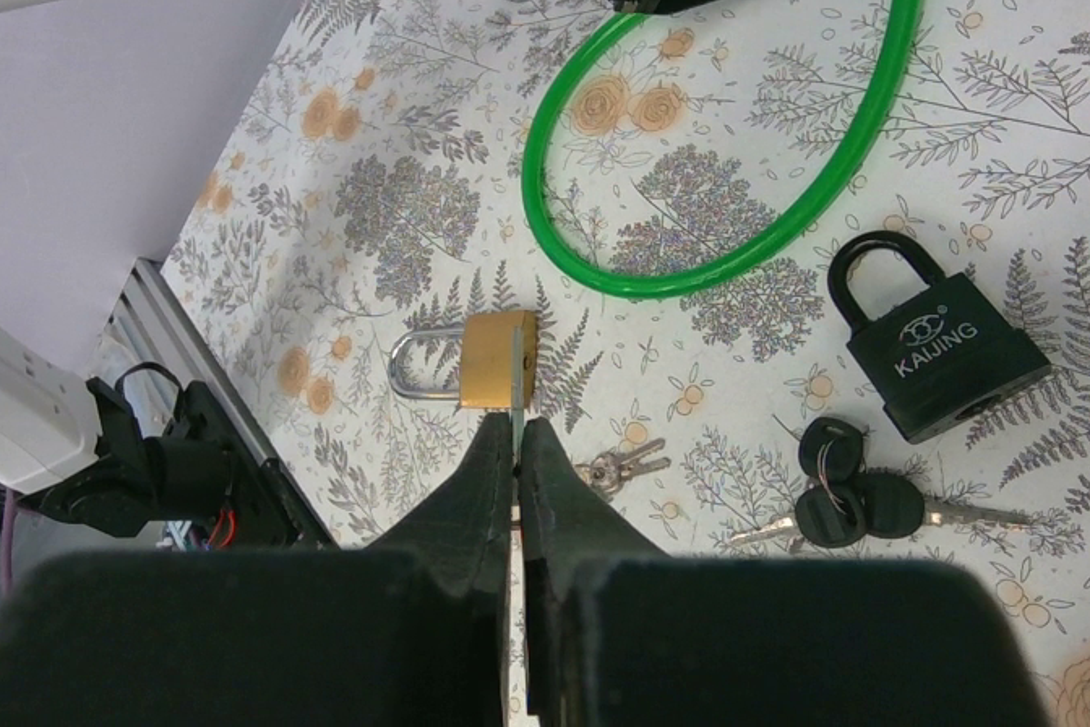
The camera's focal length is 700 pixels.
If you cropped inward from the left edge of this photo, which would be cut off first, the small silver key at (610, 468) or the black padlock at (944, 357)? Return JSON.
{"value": "the small silver key"}

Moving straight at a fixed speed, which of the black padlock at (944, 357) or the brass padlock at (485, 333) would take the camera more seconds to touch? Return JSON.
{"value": "the brass padlock"}

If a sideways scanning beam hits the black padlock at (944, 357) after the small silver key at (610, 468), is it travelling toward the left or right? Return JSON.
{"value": "right"}

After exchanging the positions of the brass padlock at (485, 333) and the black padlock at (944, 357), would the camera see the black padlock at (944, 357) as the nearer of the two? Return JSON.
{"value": "no"}

